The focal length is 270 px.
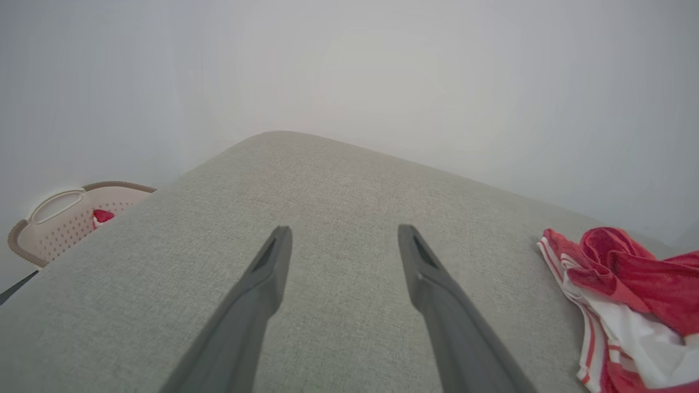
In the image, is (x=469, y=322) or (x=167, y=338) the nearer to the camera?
(x=469, y=322)

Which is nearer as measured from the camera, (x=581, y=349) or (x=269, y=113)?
(x=581, y=349)

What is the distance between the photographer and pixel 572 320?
23.5 cm

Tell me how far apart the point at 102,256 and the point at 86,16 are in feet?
1.84

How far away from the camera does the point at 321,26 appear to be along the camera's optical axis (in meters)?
0.57

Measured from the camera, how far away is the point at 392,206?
33.5 centimetres

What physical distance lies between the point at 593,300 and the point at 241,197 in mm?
361

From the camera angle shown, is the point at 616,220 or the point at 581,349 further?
the point at 616,220

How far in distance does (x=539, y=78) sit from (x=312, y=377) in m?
0.64

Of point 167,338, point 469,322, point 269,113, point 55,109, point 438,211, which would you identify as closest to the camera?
point 469,322

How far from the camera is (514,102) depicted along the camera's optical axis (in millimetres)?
556

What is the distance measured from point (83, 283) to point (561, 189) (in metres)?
0.83

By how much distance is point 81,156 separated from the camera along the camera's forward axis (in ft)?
1.86

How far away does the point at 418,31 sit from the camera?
0.54 meters

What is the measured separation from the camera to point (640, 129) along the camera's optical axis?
519 millimetres

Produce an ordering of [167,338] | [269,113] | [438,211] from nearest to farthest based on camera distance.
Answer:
1. [167,338]
2. [438,211]
3. [269,113]

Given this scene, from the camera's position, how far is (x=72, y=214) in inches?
22.09

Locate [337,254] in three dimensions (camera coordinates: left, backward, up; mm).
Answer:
(8, -258, -62)

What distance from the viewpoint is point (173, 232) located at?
0.825 ft

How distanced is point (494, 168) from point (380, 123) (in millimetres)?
291

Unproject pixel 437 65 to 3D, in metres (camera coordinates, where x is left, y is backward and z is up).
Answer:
(-0.191, -0.557, 0.261)

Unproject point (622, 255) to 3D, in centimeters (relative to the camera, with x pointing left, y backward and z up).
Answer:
(-25.4, -23.4, -6.0)

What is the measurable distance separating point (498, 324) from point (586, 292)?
3.73 inches
